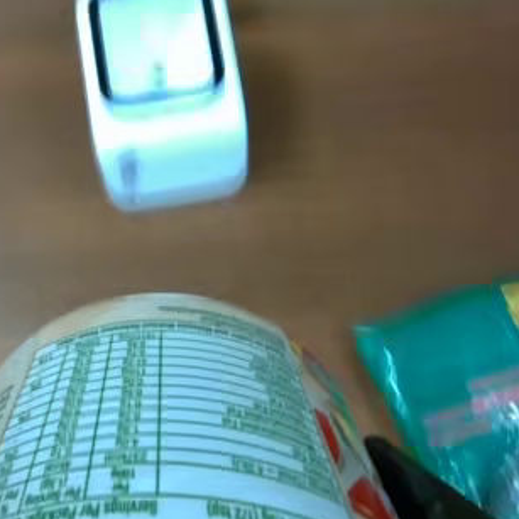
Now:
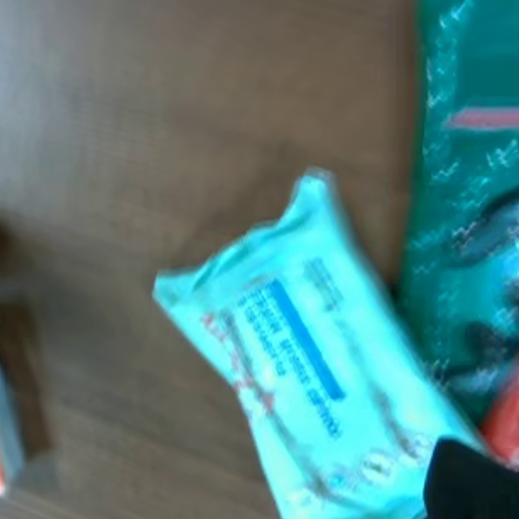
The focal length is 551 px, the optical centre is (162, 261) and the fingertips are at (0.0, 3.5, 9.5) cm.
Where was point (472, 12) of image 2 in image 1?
[393, 349]
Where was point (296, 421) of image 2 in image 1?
out of view
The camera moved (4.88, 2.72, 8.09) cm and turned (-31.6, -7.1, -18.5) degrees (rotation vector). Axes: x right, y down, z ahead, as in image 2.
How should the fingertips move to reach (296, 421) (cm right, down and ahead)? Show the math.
Match in image 1: out of view, so can't triangulate
Estimated depth ≈ 20.0 cm
Right of the camera = (x - centre x) × depth / focal length = (296 - 162) × 20.0 / 551 = 4.9 cm
Down from the camera = (y - centre y) × depth / focal length = (421 - 261) × 20.0 / 551 = 5.8 cm
From the fingertips = (right, down, depth) - fingertips = (4.9, 5.8, 20.0) - (0.0, 3.5, 9.5) = (4.9, 2.3, 10.5) cm
Would the fingertips close on that exact spot? no
